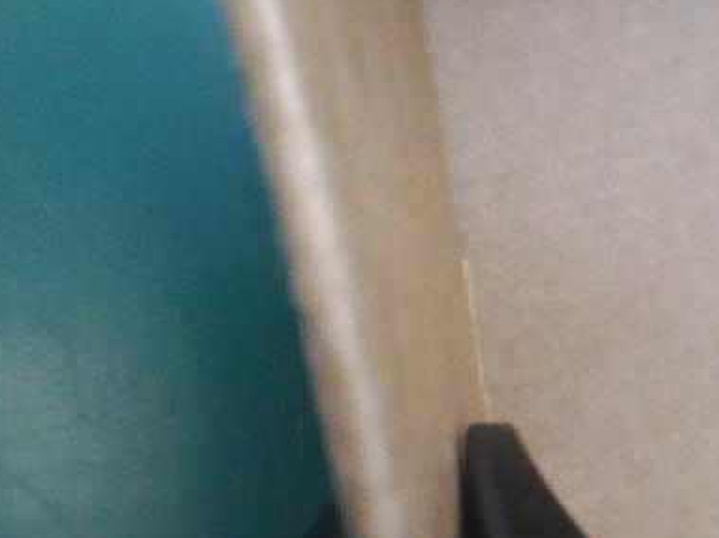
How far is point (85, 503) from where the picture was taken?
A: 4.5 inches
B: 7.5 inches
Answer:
B
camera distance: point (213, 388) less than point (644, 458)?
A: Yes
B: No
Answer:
B
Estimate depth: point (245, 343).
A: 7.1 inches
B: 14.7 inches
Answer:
A
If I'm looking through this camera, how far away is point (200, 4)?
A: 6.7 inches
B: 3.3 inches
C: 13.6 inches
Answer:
A
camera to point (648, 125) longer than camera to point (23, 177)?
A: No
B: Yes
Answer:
A
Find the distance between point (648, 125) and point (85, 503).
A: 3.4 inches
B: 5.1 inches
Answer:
B
